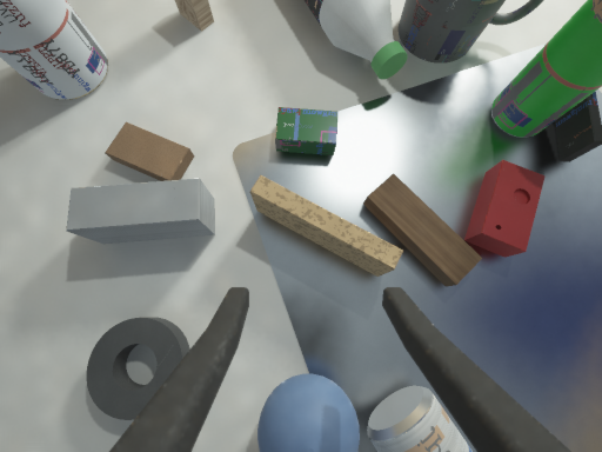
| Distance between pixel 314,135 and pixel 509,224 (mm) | 178 |
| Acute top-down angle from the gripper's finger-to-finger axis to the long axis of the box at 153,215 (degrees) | 5 |
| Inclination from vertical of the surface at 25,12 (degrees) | 0 |
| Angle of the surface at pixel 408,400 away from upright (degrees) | 0 |
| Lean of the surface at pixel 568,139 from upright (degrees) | 0 |
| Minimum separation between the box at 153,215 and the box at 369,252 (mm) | 38 |
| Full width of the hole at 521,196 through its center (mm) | 14 |
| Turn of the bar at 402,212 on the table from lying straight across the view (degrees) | 48 |
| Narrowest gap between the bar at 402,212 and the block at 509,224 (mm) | 11 |
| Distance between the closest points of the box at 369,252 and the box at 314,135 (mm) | 47 |
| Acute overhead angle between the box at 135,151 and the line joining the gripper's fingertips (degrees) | 24 |
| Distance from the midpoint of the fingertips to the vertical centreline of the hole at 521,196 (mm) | 200 |
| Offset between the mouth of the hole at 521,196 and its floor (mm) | 3 |
